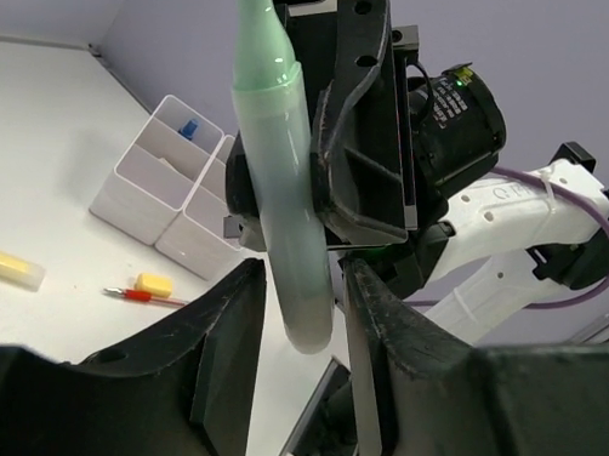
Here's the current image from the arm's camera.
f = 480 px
**Question:** what's the real distance the surface at column 521, row 118 to the surface at column 18, row 157
Measure in centimeters. Round it.
**Answer:** roughly 70 cm

**Question:** The surface at column 512, row 307 — depth in centimeters? Round it.
**Answer:** roughly 48 cm

**Question:** closer one? the surface at column 521, row 118 / the surface at column 497, row 129
**Answer:** the surface at column 497, row 129

**Question:** From the camera, how far is the surface at column 18, row 157 in centimeters? Round it.
**Answer:** roughly 58 cm

**Question:** Let me know whether the surface at column 428, row 227 is farther from the camera than 49 cm.
**Answer:** no

**Question:** What's the distance to the surface at column 141, row 141 from the camera position in centimeters? Round it.
**Answer:** roughly 64 cm

**Question:** Give the depth of the surface at column 121, row 274 relative to the camera. Measure in centimeters. Round it.
**Answer:** roughly 57 cm

